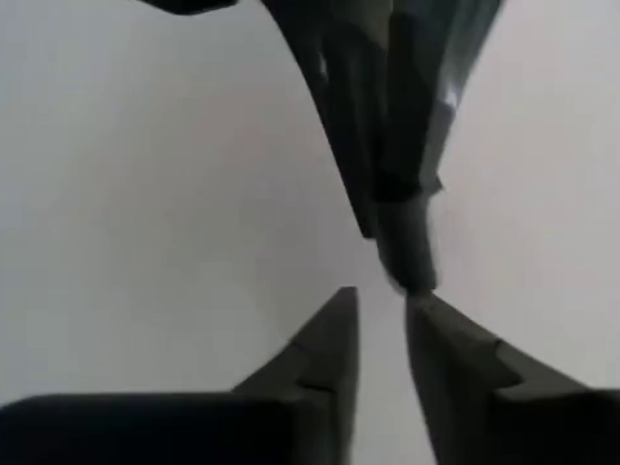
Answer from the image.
Query: For this image, determine the depth of the point at column 417, row 213. I need it in mm.
Result: 97 mm
Query: Roughly how far is the point at column 416, row 415 from the point at column 7, row 49 in the actual scene? I need it in mm.
Result: 294 mm
Query: The point at column 191, row 198 and the point at column 269, row 23: how much farther off is the second one? I need it in mm.
Result: 54 mm
Query: For this image, determine the depth of the point at column 7, row 49. I need it in mm.
Result: 255 mm
Query: Measure the point at column 354, row 169 to the point at column 417, row 213, straight line. I need it in mm.
Result: 18 mm
Query: need distance the point at column 544, row 94 to the point at column 269, row 23
I need it in mm.
Result: 171 mm
Query: For this photo, is the point at column 544, row 94 or the point at column 416, row 415 closer to the camera?
Result: the point at column 416, row 415
Query: Let me know the depth of the point at column 354, row 169. I need it in mm.
Result: 98 mm
